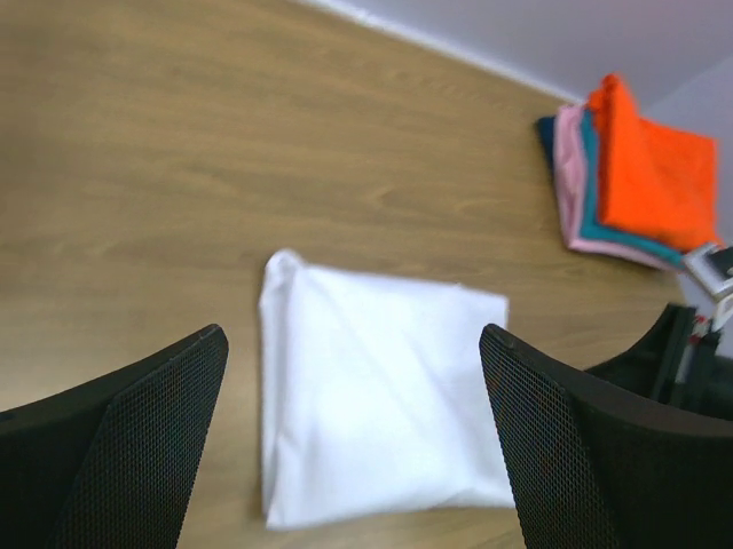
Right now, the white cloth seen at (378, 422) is 20.6 centimeters from the gripper tips.
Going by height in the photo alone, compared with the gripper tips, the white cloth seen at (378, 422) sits lower.
